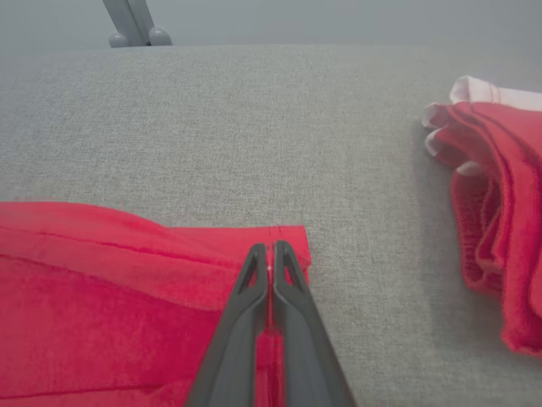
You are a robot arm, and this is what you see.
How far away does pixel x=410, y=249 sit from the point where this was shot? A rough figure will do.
15cm
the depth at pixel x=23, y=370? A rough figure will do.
12cm
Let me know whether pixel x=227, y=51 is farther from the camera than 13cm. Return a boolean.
true
